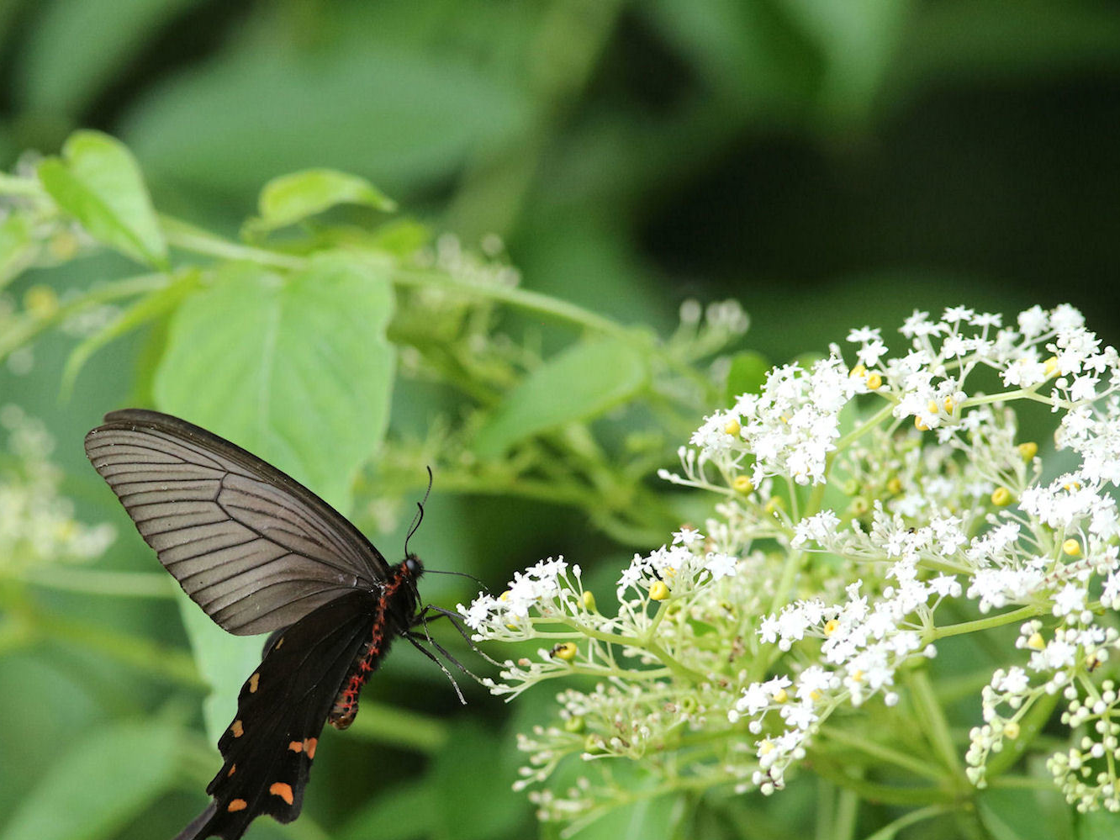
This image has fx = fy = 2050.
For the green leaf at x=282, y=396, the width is 0.033 m.
